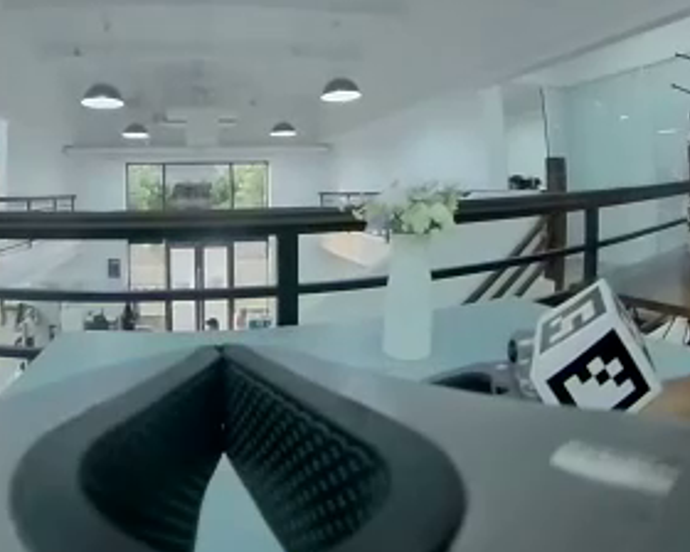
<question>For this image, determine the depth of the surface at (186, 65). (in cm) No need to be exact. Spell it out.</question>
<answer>Four hundred eighty-seven centimetres.</answer>
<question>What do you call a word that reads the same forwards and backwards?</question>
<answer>A palindrome</answer>
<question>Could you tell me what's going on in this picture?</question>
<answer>A dark gripper is held over a pale table with a vase of flowers and a black-and-white patterned cube, beside a railing overlooking a bright, open hall.</answer>
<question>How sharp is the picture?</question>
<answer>Rather soft and blurry</answer>
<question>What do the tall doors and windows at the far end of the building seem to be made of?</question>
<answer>They seem to be mostly glass set in dark frames.</answer>
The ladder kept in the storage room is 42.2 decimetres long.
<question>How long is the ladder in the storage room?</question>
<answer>The ladder is 42.2 decimetres long.</answer>
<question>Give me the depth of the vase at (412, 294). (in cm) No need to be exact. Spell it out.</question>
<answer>Seventy-four centimetres.</answer>
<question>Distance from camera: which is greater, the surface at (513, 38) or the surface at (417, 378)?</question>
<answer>The surface at (513, 38).</answer>
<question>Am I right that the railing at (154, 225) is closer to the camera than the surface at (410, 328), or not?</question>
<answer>No.</answer>
